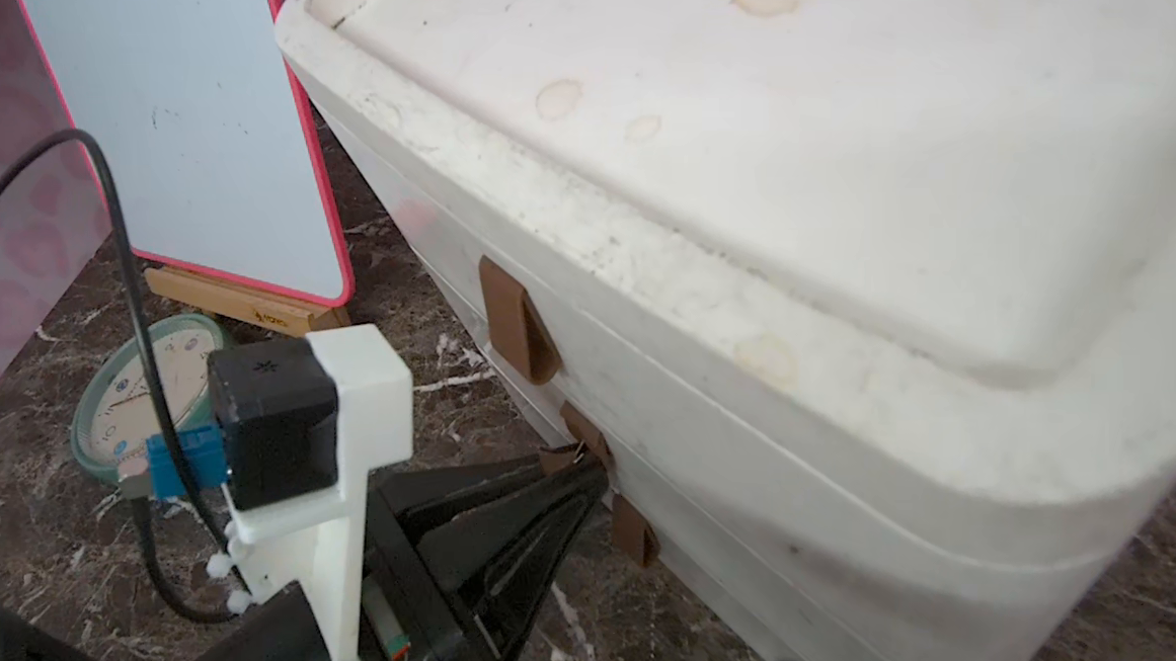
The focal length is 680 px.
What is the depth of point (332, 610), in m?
0.20
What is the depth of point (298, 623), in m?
0.20
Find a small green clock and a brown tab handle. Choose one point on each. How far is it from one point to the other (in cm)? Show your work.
Small green clock: pixel (116, 420), depth ≈ 49.0 cm
Brown tab handle: pixel (522, 339), depth ≈ 19.1 cm
Offset across the image ≈ 31.8 cm
Depth offset = 49.0 - 19.1 = 29.9 cm
Total distance = √(offset across the image² + depth offset²) = √(31.8² + 29.9²) = 43.6 cm
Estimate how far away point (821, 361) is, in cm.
10.3
